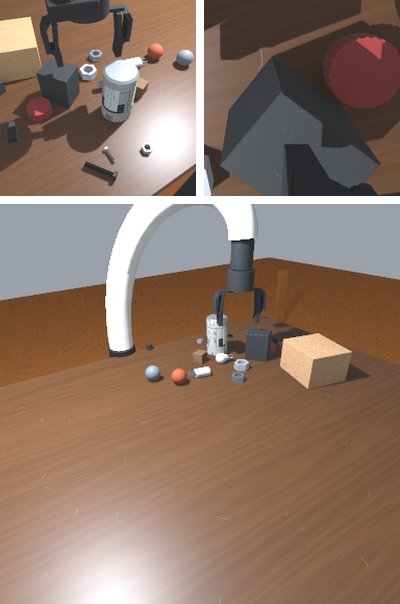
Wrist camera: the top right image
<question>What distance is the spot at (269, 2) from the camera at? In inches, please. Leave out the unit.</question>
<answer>9.4</answer>
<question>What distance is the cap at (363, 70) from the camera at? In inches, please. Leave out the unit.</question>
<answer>9.6</answer>
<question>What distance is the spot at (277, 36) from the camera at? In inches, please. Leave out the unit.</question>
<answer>9.8</answer>
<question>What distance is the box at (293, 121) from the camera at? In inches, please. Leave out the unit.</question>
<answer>7.1</answer>
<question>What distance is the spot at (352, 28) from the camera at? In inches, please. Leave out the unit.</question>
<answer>10.0</answer>
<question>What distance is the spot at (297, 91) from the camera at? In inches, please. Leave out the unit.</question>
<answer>8.0</answer>
